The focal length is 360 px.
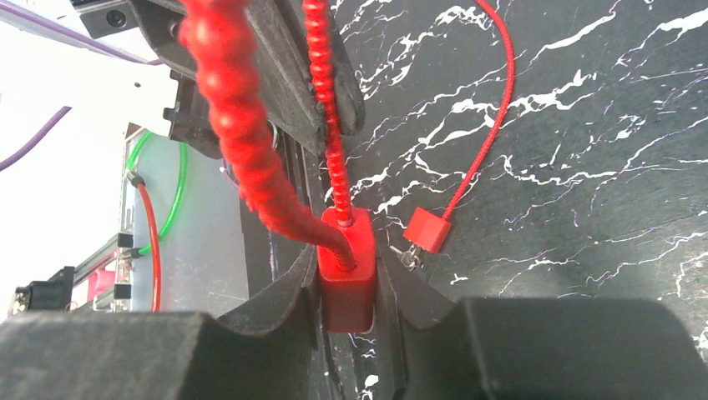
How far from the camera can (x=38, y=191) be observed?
1073 millimetres

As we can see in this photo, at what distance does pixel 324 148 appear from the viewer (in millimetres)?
101

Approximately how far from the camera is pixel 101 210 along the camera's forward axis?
0.93 meters

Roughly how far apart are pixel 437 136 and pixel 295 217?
30.5 centimetres

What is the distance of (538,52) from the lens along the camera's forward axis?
0.31m

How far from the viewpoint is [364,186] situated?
396 millimetres

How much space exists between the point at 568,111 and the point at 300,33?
26.2 centimetres

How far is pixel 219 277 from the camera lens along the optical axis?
53.3 centimetres

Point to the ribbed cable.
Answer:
[334, 150]

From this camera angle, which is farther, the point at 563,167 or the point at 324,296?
the point at 563,167

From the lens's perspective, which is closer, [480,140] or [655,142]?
[655,142]

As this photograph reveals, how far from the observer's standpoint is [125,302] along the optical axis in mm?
719

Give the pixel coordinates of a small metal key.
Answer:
[407, 257]

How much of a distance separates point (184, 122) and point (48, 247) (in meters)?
1.04

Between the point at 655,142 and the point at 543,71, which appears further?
the point at 543,71

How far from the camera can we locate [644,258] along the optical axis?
0.772 feet

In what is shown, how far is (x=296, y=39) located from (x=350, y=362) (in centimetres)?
33.8

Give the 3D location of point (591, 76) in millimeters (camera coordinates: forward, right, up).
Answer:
(276, 182, 98)

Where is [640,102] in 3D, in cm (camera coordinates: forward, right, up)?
(25.3, 20.2, 7.1)
